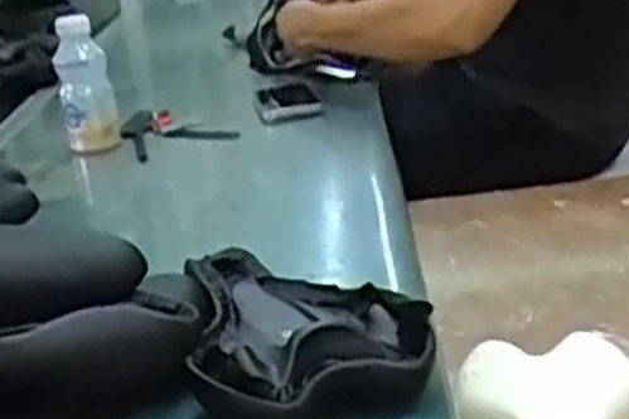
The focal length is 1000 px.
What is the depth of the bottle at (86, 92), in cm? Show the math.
Edge pixels: (69, 14), (97, 153)
Real size ≈ 17.4 cm
Size in pixels = √((97 - 69)² + (153 - 14)²) = 142 px
Depth = focal length × real size / size in pixels = 1000 × 17.4 / 142 = 122.5 cm
